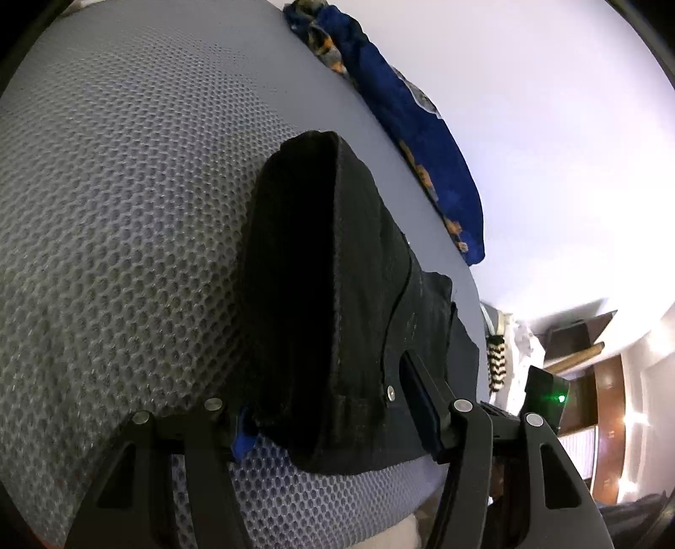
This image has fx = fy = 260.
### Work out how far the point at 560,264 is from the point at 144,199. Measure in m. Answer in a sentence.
A straight line from the point at 560,264 to the point at 144,199 would be 1.30 meters long.

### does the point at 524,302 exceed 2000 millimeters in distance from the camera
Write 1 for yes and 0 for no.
0

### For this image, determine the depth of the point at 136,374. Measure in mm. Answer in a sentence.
In camera coordinates, the point at 136,374 has a depth of 66 millimeters.

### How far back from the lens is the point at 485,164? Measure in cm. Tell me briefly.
The point at 485,164 sits 55 centimeters from the camera.

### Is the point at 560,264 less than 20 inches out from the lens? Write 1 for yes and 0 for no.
0

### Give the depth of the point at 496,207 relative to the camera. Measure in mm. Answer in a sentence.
The distance between the lens and the point at 496,207 is 664 millimeters.

